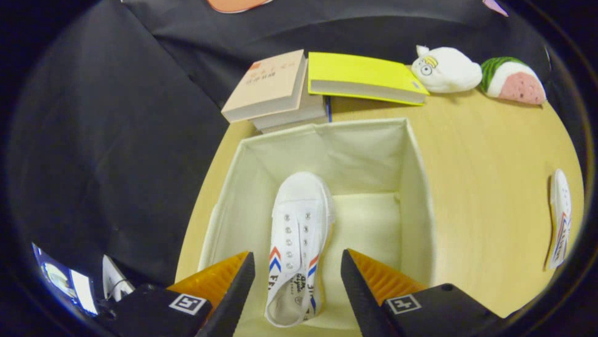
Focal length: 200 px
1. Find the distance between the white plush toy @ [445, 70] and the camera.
29.5 centimeters
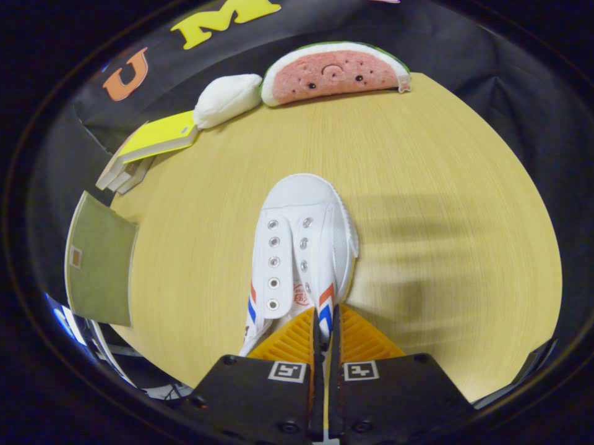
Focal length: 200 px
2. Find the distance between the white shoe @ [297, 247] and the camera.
14.9 centimeters
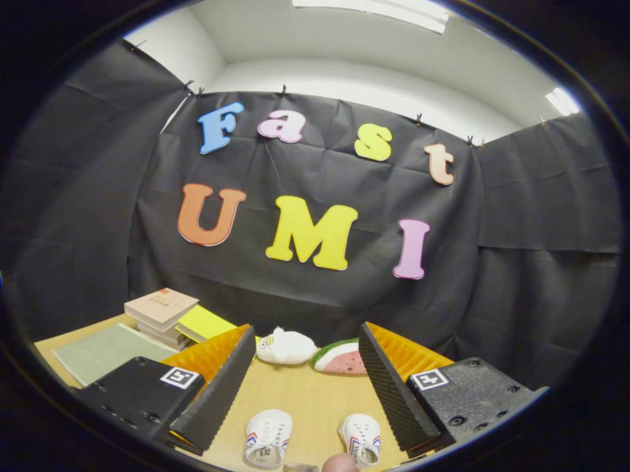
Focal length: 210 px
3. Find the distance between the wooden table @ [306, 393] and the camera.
40.7 centimeters
